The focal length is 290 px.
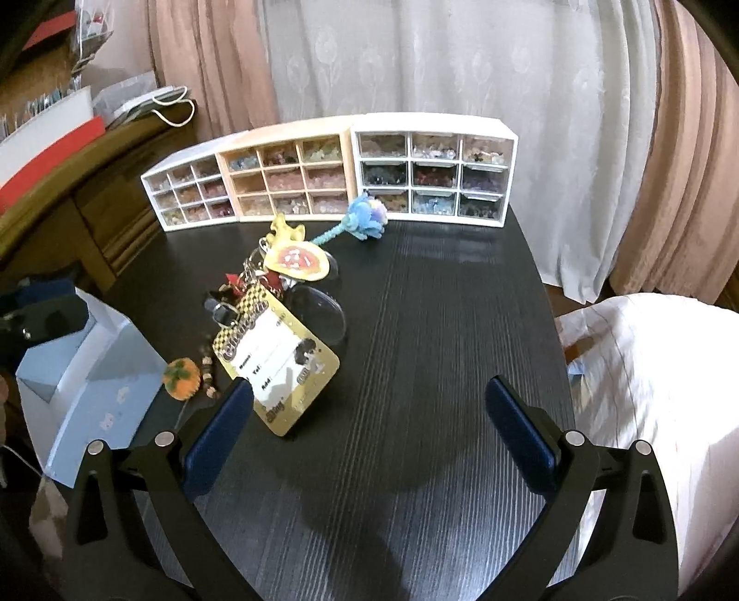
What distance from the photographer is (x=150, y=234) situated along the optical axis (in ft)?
1.602

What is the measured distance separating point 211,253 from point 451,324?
0.306 meters

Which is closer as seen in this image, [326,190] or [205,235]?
[326,190]

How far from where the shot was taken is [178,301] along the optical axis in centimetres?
27.1

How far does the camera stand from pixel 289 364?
0.177 m

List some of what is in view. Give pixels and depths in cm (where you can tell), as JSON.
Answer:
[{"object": "black table", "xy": [439, 324], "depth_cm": 22.6}, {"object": "pizza charm", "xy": [299, 261], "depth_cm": 22.4}, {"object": "open pale-blue box", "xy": [97, 393]}, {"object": "gold name tag", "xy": [282, 365], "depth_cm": 17.8}, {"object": "orange felt pumpkin", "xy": [181, 372], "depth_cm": 18.5}, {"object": "white bed", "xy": [656, 393]}]

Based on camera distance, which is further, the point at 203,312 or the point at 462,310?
the point at 203,312

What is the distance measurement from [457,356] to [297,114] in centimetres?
85.6

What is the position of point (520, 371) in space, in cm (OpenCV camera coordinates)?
(11.2, 5.5, 18.7)

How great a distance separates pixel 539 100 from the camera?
0.547m

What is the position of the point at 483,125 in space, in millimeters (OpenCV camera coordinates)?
(131, -199, 266)

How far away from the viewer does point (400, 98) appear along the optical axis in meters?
0.644

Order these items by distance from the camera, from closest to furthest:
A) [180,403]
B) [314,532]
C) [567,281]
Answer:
1. [314,532]
2. [180,403]
3. [567,281]

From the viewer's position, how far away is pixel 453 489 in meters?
0.136

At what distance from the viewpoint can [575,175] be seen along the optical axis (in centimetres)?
65.7

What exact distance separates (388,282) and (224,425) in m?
0.204

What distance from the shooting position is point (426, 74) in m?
0.573

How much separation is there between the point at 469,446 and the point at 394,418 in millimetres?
53
